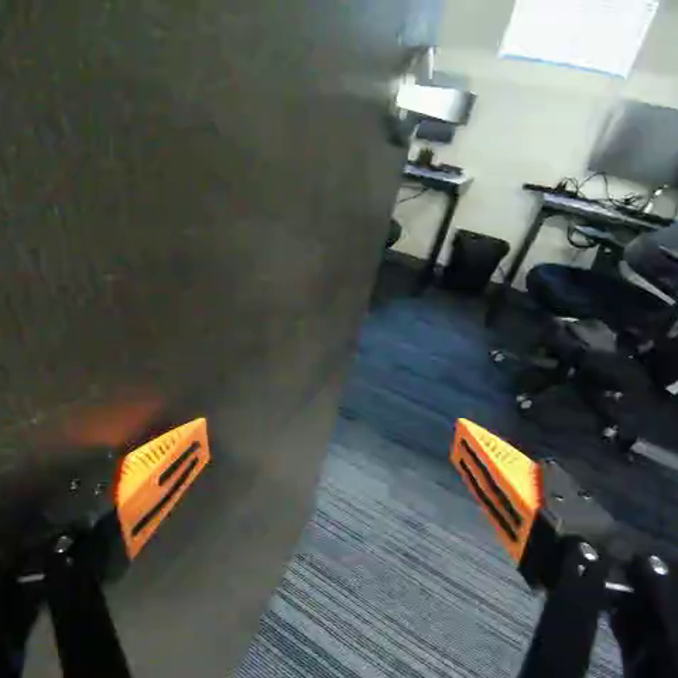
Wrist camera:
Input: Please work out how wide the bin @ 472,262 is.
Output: The bin @ 472,262 measures 0.33 m across.
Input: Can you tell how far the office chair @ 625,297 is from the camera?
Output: From the lens, the office chair @ 625,297 is about 1.34 m away.
